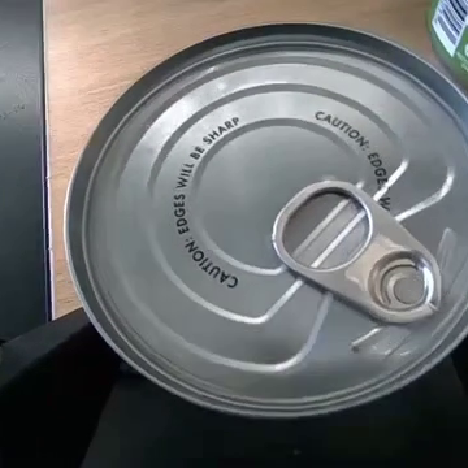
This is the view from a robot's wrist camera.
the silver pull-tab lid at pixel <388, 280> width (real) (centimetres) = 2.2
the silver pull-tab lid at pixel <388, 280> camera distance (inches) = 3.7
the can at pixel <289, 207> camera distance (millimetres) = 100
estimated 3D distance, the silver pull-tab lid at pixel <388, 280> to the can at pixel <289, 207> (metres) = 0.028
